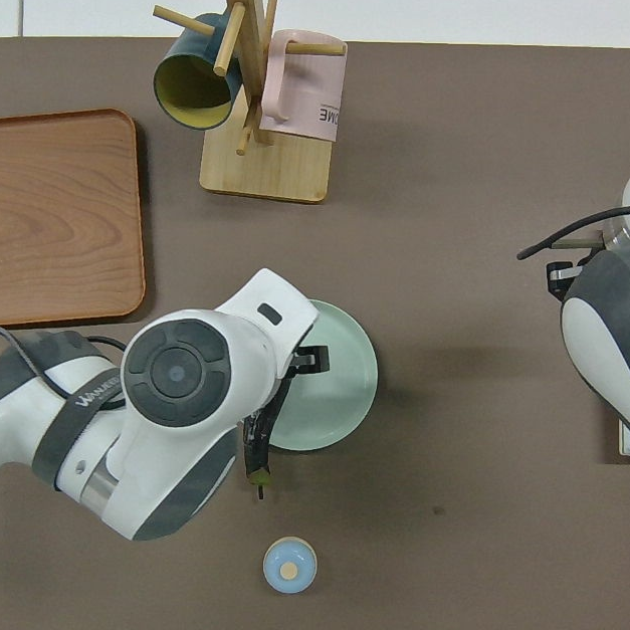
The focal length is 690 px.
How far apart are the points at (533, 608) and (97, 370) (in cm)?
60.3
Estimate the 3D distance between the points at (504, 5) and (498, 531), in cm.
66.9
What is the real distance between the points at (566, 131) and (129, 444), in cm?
70.4
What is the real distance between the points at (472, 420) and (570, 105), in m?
0.42
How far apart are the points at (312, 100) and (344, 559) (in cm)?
52.4
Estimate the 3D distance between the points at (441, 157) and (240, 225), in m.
0.27
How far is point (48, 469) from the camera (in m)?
0.49
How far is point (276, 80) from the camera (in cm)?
66.5
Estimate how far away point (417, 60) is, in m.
0.88
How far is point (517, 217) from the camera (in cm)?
87.3
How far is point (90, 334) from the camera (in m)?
0.85
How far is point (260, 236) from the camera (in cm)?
87.0
